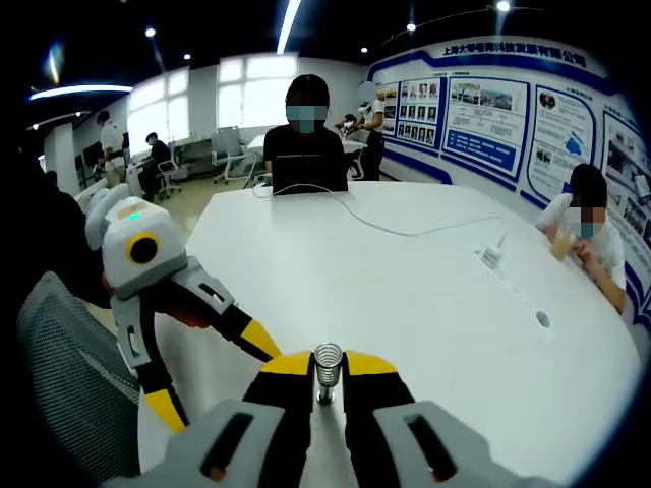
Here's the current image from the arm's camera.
More than 6 m between the camera and point x=400, y=104? no
Check the photo: how much farther is point x=356, y=286 than point x=224, y=305? (Unit: meters) 0.145
Depth estimate for point x=359, y=167, please. (Unit: meters) 2.246
